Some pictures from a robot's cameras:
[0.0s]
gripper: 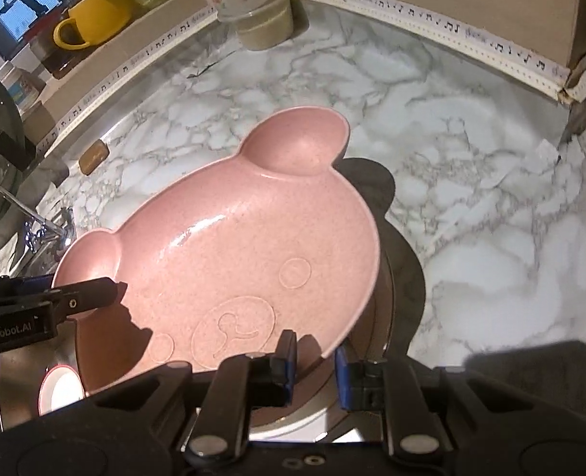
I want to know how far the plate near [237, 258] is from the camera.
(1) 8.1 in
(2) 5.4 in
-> (1)
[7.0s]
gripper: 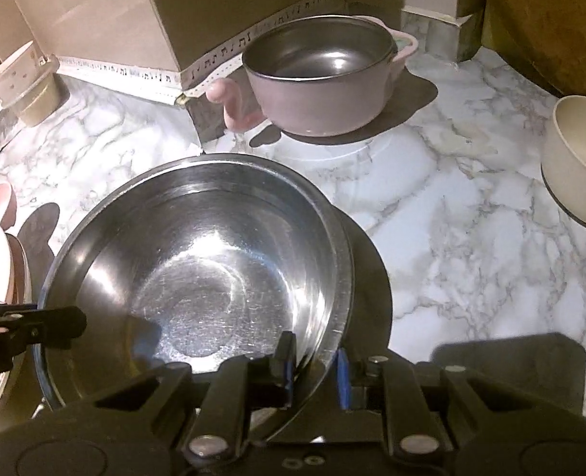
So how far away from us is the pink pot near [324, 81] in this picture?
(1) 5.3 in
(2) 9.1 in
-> (2)
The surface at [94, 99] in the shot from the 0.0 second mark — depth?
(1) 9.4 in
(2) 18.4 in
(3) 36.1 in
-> (2)
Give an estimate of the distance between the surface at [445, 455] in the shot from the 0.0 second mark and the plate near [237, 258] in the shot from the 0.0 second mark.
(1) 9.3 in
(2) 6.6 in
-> (2)
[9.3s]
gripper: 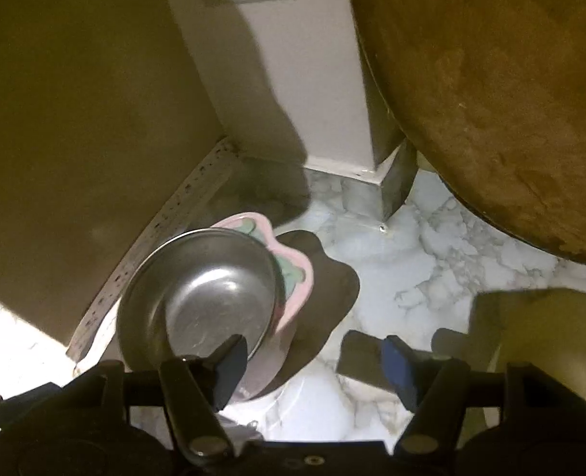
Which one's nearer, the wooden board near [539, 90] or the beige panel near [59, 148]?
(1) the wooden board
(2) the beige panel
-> (1)
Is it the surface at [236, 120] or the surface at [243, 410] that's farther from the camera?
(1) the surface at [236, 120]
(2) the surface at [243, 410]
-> (1)
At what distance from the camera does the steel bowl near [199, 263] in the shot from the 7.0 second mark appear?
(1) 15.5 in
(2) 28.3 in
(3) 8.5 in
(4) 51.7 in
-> (3)
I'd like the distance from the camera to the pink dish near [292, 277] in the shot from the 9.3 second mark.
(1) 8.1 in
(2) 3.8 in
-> (1)
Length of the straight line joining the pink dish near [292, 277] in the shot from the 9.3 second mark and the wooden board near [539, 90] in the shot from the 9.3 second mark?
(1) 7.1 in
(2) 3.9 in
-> (1)
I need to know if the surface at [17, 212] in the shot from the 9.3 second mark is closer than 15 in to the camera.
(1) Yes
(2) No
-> (1)
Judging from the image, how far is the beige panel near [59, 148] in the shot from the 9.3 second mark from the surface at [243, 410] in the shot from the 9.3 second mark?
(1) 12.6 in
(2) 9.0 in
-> (2)
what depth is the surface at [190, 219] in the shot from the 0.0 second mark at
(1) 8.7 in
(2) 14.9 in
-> (1)
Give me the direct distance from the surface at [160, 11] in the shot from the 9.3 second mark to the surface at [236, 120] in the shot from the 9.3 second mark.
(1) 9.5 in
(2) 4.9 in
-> (2)
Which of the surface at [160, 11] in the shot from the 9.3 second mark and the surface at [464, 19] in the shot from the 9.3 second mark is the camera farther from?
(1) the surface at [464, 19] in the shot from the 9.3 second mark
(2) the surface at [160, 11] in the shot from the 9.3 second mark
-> (2)
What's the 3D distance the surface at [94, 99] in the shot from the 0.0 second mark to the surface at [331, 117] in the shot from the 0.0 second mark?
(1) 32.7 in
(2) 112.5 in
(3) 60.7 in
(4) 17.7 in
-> (4)
